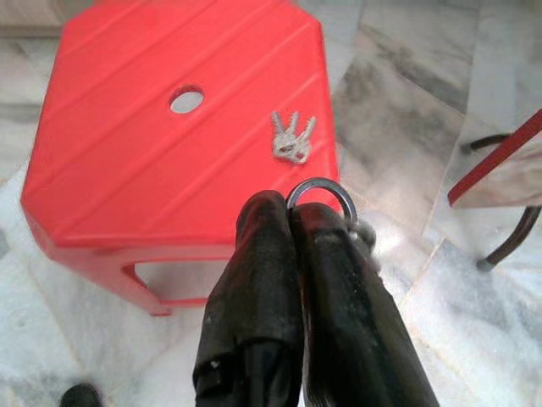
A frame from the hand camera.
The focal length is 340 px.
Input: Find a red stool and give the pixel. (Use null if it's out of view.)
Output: (x=153, y=162)
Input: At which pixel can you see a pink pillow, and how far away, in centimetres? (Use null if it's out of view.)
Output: null
